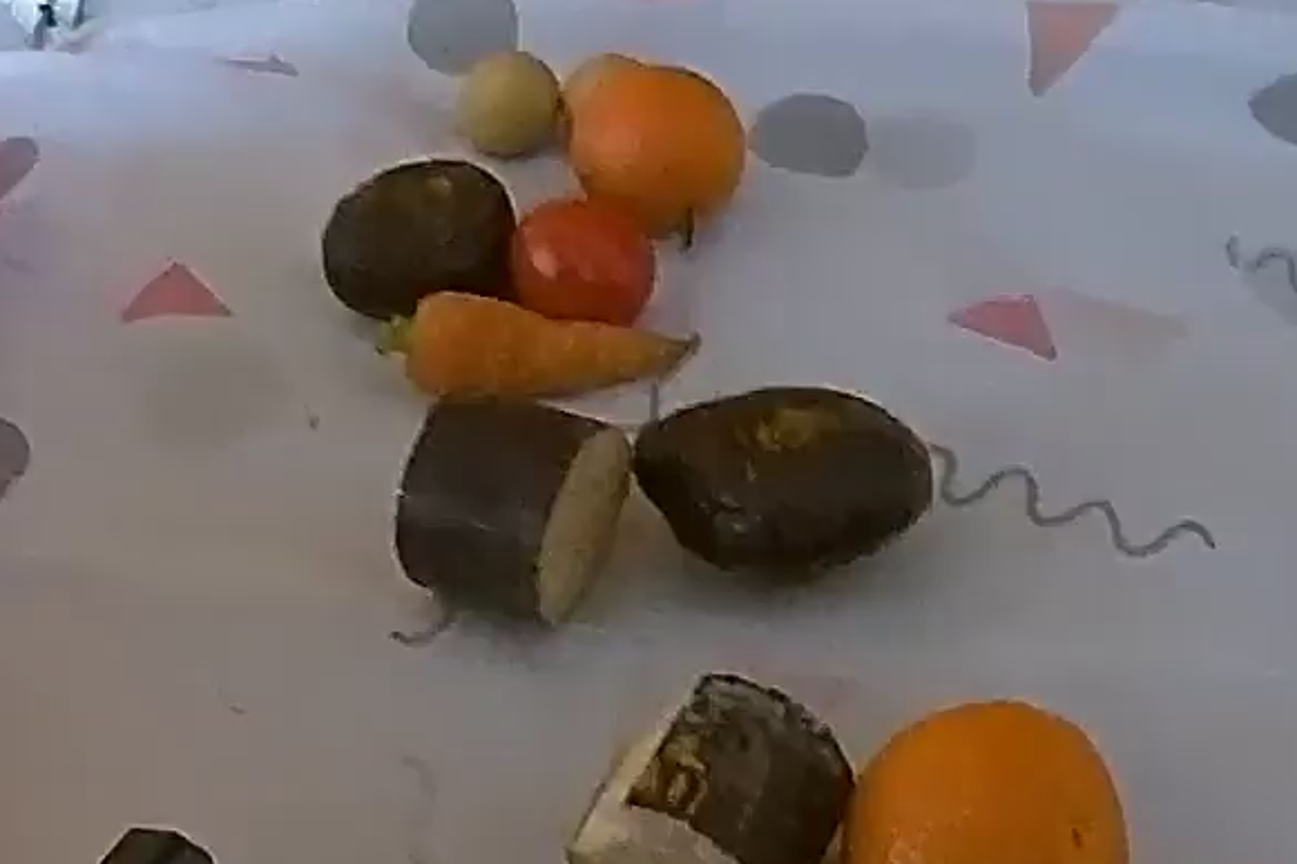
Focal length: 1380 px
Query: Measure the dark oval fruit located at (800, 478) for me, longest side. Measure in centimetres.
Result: 4.9
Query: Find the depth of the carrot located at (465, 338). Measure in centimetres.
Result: 25.9
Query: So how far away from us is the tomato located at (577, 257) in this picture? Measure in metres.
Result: 0.278
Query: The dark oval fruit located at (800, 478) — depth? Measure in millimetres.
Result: 225
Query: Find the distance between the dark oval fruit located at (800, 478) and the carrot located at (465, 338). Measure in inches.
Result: 3.0
